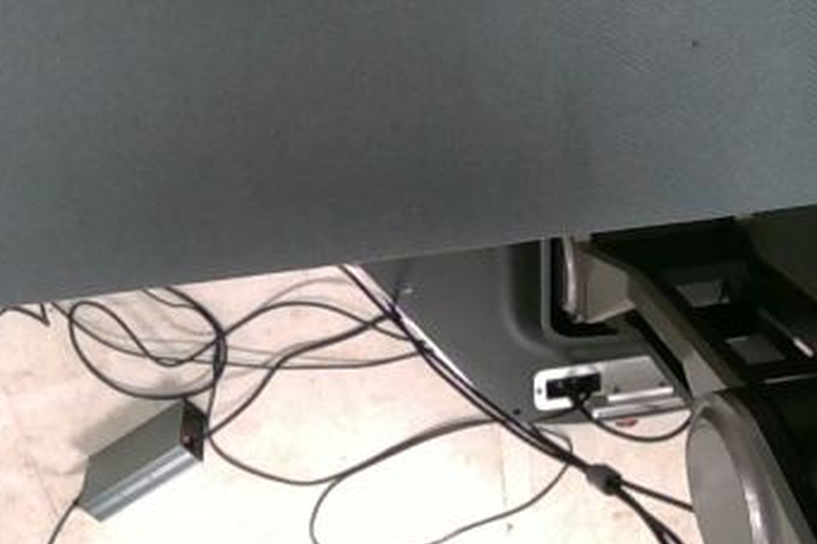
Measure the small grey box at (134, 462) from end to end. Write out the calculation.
Actual size: about 21.3 cm
Endpoints: (82, 494), (204, 422)
Size in pixels = sqrt((204 - 82)^2 + (494 - 422)^2) = 142 px
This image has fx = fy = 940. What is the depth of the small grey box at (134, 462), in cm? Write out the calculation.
Depth = focal length * actual size / size in pixels = 940 * 21.3 / 142 = 141.0 cm
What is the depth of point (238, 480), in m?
1.488
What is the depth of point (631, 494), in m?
0.684
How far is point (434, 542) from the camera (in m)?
1.607
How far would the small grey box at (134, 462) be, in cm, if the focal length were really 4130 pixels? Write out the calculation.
Depth = focal length * actual size / size in pixels = 4130 * 21.3 / 142 = 619.5 cm
